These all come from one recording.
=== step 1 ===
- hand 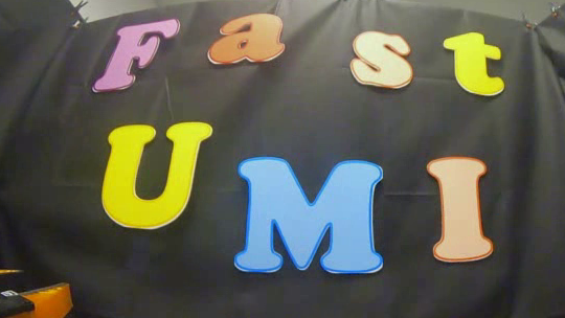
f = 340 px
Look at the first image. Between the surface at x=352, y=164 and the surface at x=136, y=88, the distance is 727 millimeters.
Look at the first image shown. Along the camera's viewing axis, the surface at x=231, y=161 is 833 millimeters out.
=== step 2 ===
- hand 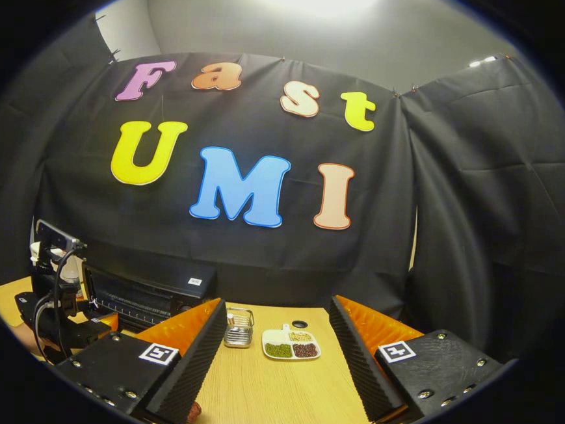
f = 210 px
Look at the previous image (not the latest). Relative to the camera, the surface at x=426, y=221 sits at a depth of 716 millimeters.
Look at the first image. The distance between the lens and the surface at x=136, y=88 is 983 millimeters.
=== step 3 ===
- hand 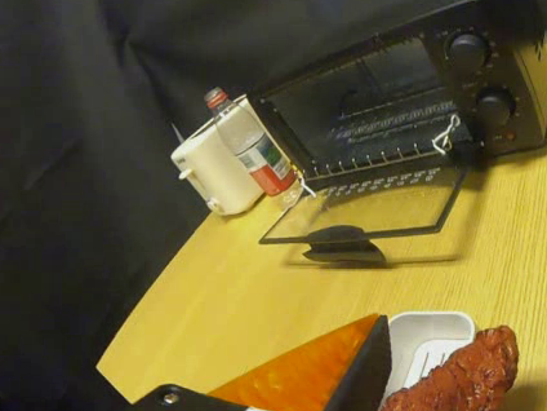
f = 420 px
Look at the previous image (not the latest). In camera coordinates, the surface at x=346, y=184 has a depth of 825 millimeters.
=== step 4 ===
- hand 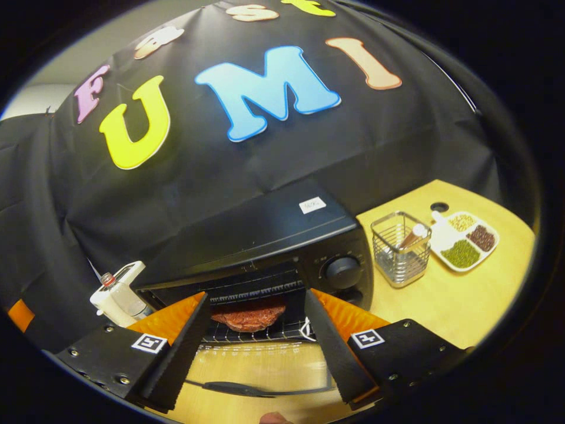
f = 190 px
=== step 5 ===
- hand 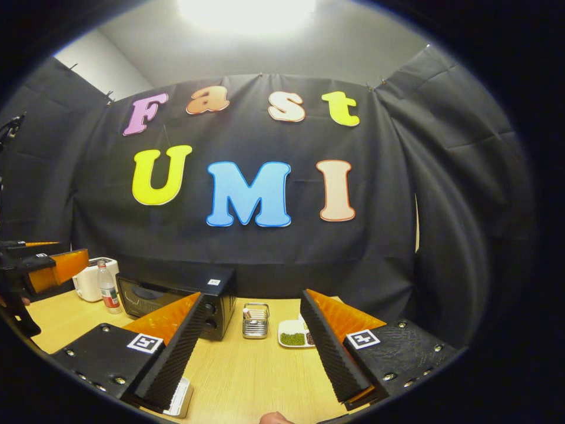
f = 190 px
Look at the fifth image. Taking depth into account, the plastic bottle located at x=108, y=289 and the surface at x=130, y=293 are 109 millimeters apart.
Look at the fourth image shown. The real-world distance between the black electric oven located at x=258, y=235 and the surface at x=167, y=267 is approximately 147 millimeters.
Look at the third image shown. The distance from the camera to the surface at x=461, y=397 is 159 millimeters.
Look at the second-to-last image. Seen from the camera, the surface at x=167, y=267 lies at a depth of 223 millimeters.
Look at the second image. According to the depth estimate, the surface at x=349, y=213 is 818 millimeters from the camera.
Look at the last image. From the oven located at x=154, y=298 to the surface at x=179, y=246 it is 367 millimeters.
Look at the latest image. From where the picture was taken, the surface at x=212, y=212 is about 720 millimeters away.
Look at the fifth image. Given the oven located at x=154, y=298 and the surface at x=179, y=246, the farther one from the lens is the surface at x=179, y=246.
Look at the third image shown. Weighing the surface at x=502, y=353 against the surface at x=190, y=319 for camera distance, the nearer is the surface at x=502, y=353.
